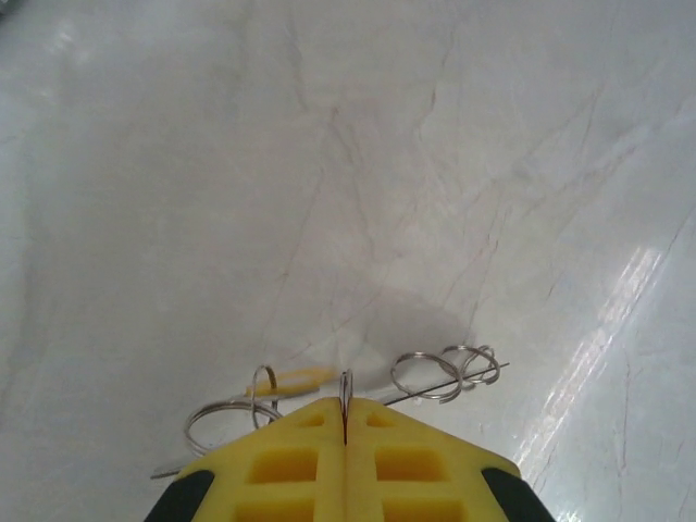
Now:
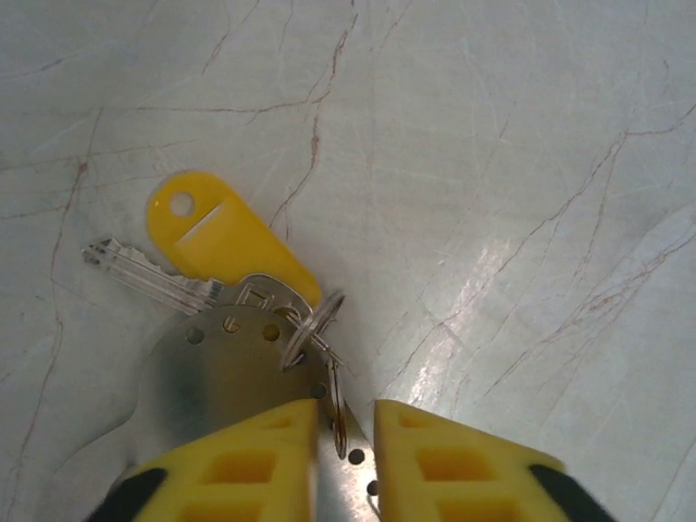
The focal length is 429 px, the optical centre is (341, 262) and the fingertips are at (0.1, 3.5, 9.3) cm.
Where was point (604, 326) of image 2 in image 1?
[594, 186]
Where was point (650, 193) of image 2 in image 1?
[621, 116]
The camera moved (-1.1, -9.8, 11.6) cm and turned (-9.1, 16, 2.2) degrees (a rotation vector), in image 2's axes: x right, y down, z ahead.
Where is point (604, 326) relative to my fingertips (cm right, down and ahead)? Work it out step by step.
In image 1: (594, 186)
Lens distortion: small
Corrected for the turn = (594, 186) rotated by (9.1, -16, -2.2) degrees = (455, 119)
Shift in y = 119 - 326 = -207 px
Pixels from centre = 119 - 262 = -143 px
Depth = (focal length * move down - pixels from centre * move ahead) / shift = (429 * (-9.8) - (-143) * 11.6) / (-207) = (-4204.2 - (-1658.8)) / (-207) = -2545.4 / (-207) = 12.3 cm
Right of the camera = (x - centre x) * depth / focal length = (604 - 341) * 12.3 / 429 = 7.5 cm
Down from the camera = (y - centre y) * depth / focal length = (326 - 262) * 12.3 / 429 = 1.8 cm
From the fingertips = (right, down, depth) - fingertips = (7.5, 1.8, 12.3) - (0.1, 3.5, 9.3) = (7.4, -1.7, 3.0) cm
Would the fingertips close on that exact spot? no
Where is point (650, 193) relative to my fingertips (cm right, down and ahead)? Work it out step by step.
In image 1: (621, 116)
Lens distortion: small
Corrected for the turn = (621, 116) rotated by (9.1, -16, -2.2) degrees = (479, 51)
Shift in x = 479 - 650 = -171 px
Pixels from centre = 479 - 341 = 138 px
Depth = (focal length * move right - pixels from centre * move ahead) / shift = (429 * (-1.1) - 138 * 11.6) / (-171) = (-471.9 - 1600.8) / (-171) = -2072.7 / (-171) = 12.1 cm
Right of the camera = (x - centre x) * depth / focal length = (650 - 341) * 12.1 / 429 = 8.7 cm
Down from the camera = (y - centre y) * depth / focal length = (193 - 262) * 12.1 / 429 = -1.9 cm
From the fingertips = (right, down, depth) - fingertips = (8.7, -1.9, 12.1) - (0.1, 3.5, 9.3) = (8.6, -5.4, 2.8) cm
Would the fingertips close on that exact spot? no
